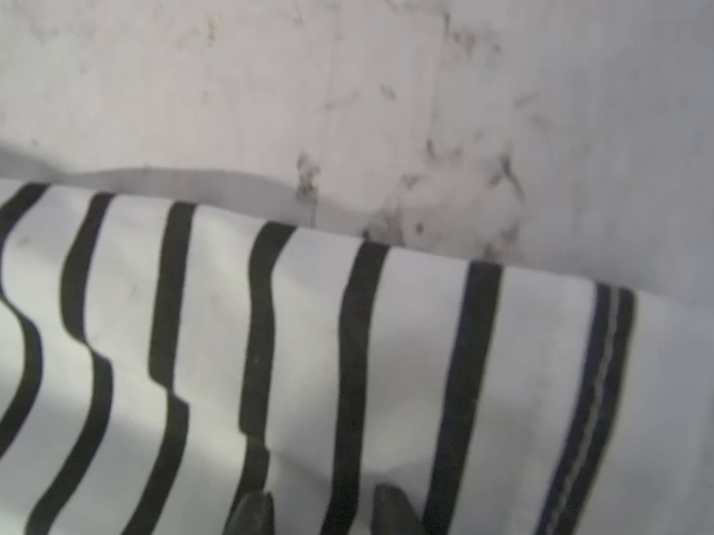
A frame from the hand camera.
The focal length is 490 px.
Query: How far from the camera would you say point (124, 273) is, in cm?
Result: Close to 9.2 cm.
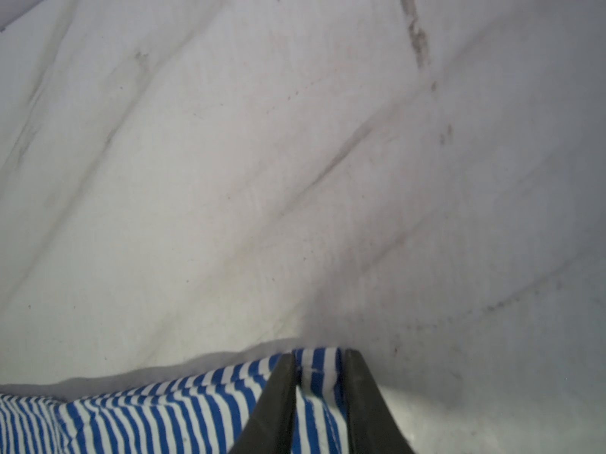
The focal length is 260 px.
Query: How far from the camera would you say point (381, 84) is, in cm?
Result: Close to 8.5 cm.
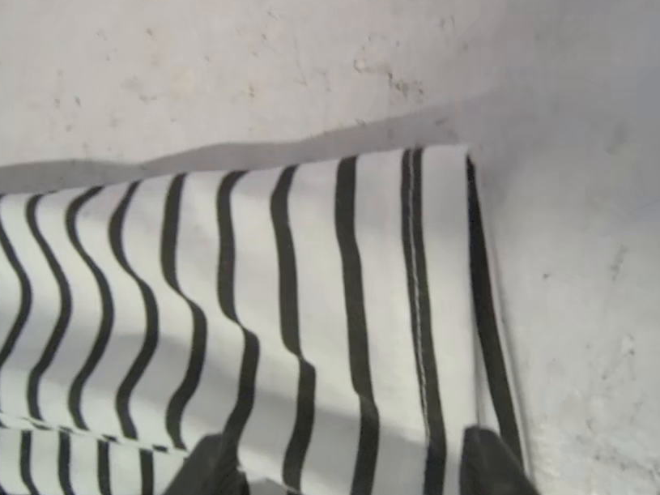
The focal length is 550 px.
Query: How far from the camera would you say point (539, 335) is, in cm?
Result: Close to 14.2 cm.
